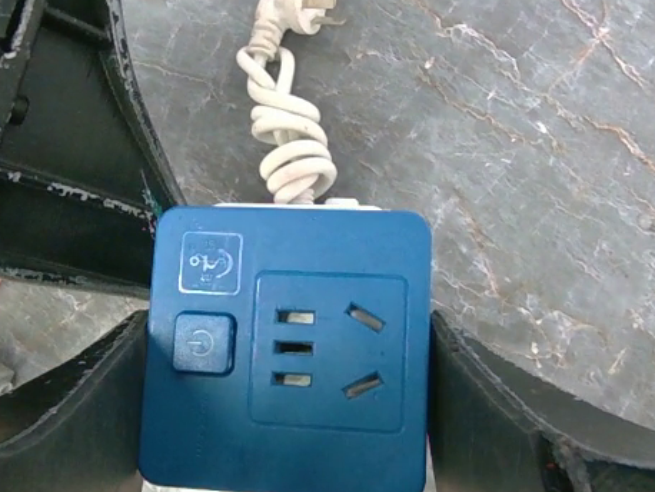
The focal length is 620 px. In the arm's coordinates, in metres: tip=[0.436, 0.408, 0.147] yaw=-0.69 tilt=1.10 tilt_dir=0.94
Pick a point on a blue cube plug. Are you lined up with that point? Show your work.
Blue cube plug: pixel (288, 322)
Spot straight below the gripper: (289, 321)
Offset right in the picture ~ 0.002 m
Offset up in the picture ~ -0.002 m
Picture right, in the arm's axes = (cos(yaw), sin(yaw)) = (cos(-0.69), sin(-0.69)) = (0.771, -0.637)
Picture up, in the arm's axes = (-sin(yaw), cos(yaw)) = (0.637, 0.771)
Move = offset right * picture right + offset up * picture up = 0.002 * (0.771, -0.637) + (-0.002) * (0.637, 0.771) = (0.000, -0.003) m
Target = tip + move = (0.436, 0.408) + (0.000, -0.003) = (0.436, 0.405) m
Length of the move = sqrt(0.000**2 + (-0.003)**2) = 0.003 m
Lined up (within 0.02 m)? 0.003 < 0.02, so yes
